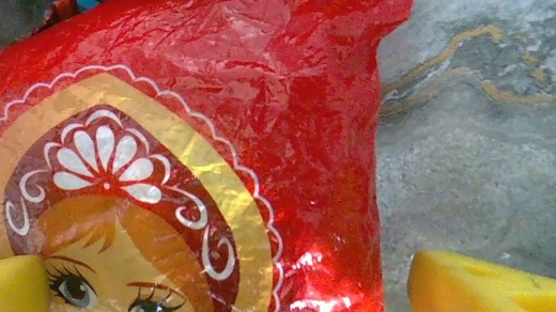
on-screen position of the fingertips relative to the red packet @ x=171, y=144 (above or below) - Below
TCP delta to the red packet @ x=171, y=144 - Left: 1.0 cm, up: 3.6 cm and back: 0.5 cm
